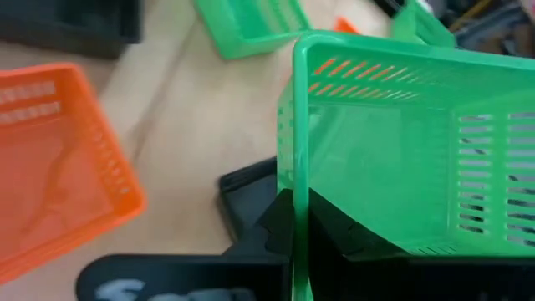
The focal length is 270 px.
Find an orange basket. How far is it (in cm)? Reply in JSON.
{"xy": [71, 191], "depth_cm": 20.4}
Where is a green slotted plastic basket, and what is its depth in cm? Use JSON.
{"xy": [405, 136], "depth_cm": 17.3}
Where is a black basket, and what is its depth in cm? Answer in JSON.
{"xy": [84, 33], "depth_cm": 19.6}
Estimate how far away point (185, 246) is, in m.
0.236
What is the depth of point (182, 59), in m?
0.285
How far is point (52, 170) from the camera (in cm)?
20.1
